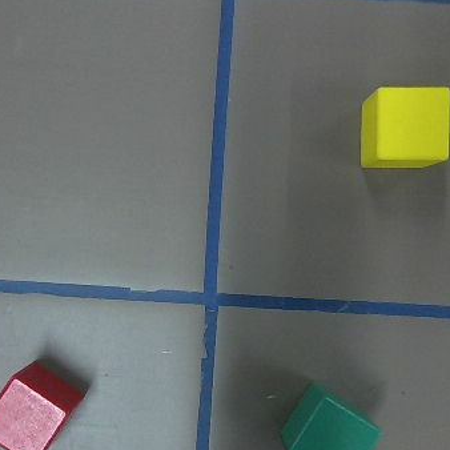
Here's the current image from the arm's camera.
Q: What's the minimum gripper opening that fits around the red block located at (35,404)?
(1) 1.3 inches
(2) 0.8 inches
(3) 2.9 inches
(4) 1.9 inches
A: (4)
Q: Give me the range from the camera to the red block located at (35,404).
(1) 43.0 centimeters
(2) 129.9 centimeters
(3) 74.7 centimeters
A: (1)
